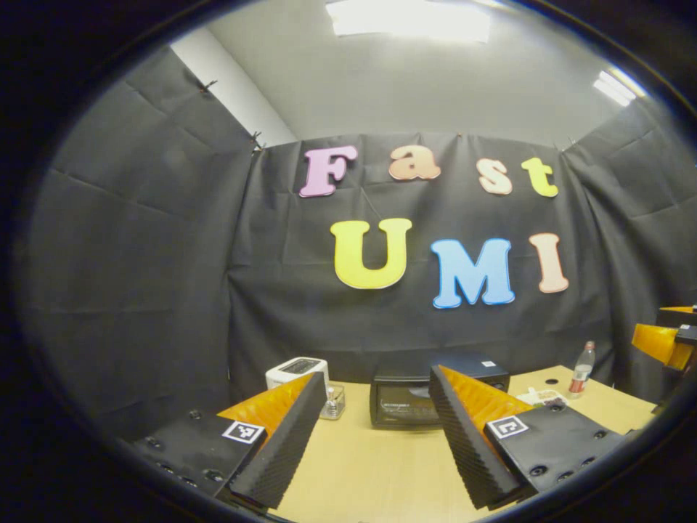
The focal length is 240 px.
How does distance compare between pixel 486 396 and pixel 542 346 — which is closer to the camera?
pixel 486 396

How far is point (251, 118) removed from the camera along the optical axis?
57.64 inches

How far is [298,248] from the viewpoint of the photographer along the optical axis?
3.417 ft

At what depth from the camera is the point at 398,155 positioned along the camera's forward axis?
1100 millimetres

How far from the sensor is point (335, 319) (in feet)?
3.070

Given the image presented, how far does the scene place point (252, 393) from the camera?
887 millimetres

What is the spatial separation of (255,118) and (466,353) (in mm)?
2286

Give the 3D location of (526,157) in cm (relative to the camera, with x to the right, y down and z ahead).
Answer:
(103.7, -72.2, 94.8)

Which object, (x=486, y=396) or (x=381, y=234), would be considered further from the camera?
(x=381, y=234)

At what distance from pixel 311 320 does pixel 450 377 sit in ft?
2.889

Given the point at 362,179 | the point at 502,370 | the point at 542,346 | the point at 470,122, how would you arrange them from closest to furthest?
the point at 502,370 → the point at 542,346 → the point at 362,179 → the point at 470,122

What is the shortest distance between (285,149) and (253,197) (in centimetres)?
42.4

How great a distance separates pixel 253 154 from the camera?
1.236 metres

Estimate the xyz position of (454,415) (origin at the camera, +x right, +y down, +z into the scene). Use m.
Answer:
(0.047, 0.081, 0.076)

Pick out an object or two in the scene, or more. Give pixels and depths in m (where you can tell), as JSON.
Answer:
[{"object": "small black electric oven", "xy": [413, 399], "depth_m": 0.465}, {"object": "plastic bottle", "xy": [581, 369]}, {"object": "dish", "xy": [542, 397]}]

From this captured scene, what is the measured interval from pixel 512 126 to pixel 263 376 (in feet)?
8.604

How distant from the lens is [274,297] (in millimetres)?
976

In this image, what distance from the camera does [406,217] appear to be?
3.283ft
